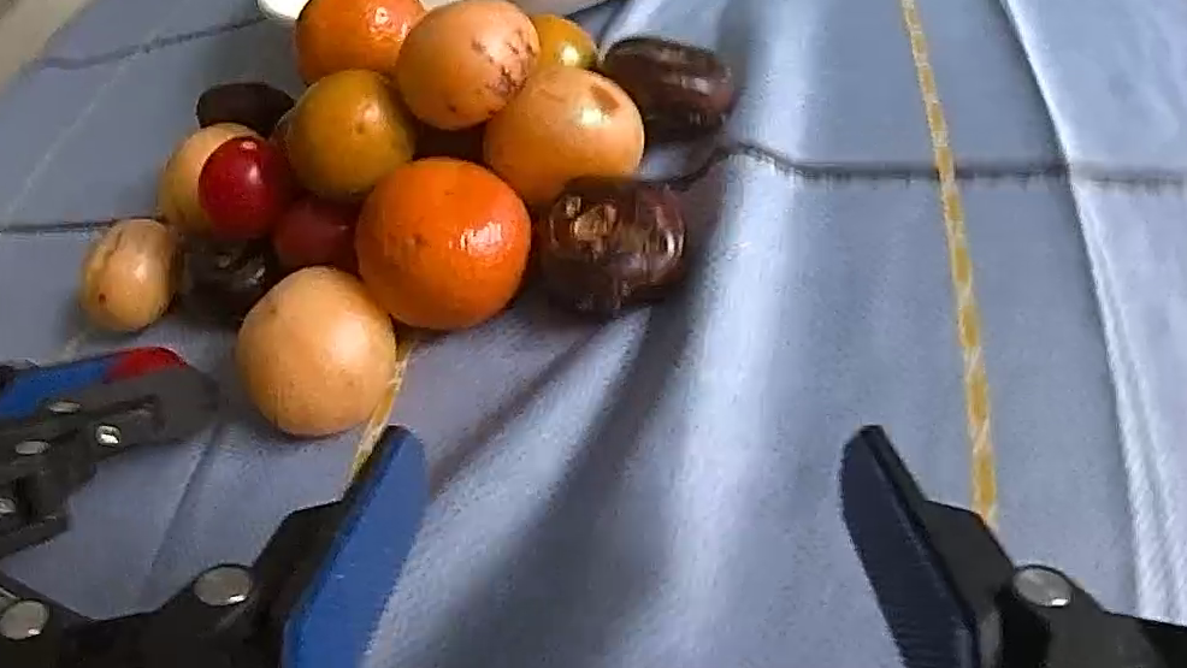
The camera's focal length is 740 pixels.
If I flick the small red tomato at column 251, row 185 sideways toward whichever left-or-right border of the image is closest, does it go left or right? left
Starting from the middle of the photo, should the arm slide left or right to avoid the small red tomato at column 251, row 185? right
